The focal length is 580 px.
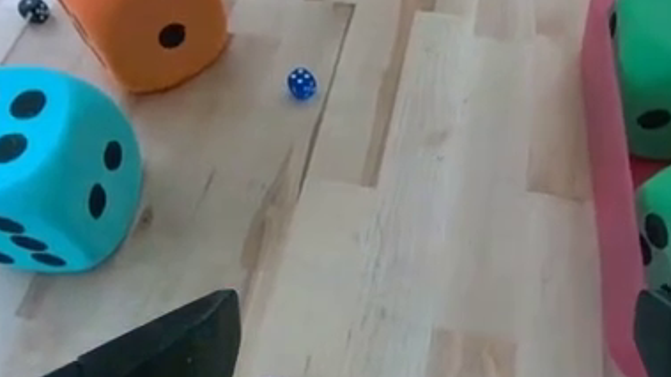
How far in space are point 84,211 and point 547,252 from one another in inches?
9.50

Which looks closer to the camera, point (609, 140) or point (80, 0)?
point (609, 140)

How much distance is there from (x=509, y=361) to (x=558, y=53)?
0.723 feet

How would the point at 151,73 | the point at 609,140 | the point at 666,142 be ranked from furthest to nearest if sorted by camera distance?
the point at 151,73 → the point at 666,142 → the point at 609,140

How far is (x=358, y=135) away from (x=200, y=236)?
0.11m

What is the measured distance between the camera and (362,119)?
0.37 meters

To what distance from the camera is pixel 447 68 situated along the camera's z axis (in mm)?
386

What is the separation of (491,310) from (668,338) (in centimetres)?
20.7

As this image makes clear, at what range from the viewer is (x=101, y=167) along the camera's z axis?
30.5cm

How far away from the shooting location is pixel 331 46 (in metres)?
0.40

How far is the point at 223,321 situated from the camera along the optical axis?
0.325ft

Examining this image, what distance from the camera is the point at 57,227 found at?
28.0 centimetres

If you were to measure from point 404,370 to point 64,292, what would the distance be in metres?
0.19

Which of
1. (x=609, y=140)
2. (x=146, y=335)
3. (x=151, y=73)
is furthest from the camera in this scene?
(x=151, y=73)

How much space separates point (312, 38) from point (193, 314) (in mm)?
340

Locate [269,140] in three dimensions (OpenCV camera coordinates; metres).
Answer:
(-0.040, -0.029, 0.364)

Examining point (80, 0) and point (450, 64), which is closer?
point (80, 0)

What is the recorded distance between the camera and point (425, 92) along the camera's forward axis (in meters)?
0.38

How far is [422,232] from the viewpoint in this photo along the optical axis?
32.1 centimetres

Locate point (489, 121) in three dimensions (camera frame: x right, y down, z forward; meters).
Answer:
(0.098, -0.043, 0.359)

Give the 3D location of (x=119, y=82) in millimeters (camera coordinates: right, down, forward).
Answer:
(-134, -66, 375)

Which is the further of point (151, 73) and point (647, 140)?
point (151, 73)

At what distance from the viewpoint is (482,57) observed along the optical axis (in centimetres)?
38.9
